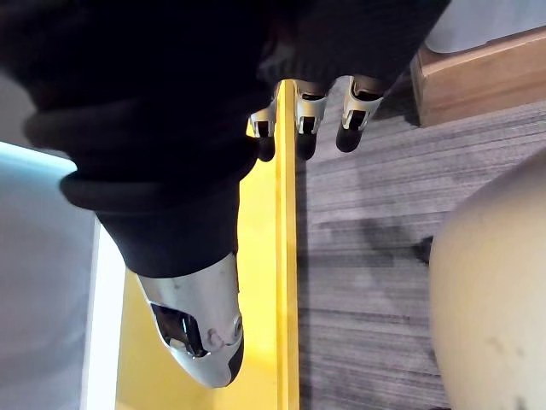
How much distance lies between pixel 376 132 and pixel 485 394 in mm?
634

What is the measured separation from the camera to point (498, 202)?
0.322 ft

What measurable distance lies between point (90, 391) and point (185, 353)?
100.5 centimetres

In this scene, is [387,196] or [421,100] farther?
[387,196]

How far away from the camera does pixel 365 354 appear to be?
556mm

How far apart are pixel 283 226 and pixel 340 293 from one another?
0.752 feet

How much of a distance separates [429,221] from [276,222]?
323 mm

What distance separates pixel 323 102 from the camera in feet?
0.458

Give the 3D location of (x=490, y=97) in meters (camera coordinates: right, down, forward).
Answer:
(0.399, -0.206, 0.457)

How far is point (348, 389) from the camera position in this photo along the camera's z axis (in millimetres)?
560

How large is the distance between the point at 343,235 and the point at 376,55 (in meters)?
0.593

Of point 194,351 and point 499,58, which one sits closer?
point 194,351

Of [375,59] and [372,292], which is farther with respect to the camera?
[372,292]

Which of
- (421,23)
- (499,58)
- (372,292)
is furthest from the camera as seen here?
(372,292)

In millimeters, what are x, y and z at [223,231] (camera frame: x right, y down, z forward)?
(-11, 5, 65)

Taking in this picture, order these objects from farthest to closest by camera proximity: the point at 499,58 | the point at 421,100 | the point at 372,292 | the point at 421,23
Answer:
the point at 372,292 → the point at 421,100 → the point at 499,58 → the point at 421,23

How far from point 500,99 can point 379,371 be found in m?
0.571

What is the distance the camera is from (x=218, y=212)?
62 mm

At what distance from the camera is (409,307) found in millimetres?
533

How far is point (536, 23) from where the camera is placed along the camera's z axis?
1.001 ft

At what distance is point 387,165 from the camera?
60.5 cm

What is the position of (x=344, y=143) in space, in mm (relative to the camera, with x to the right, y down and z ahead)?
(52, -47, 173)

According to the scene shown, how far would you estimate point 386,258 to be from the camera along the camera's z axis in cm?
57.2
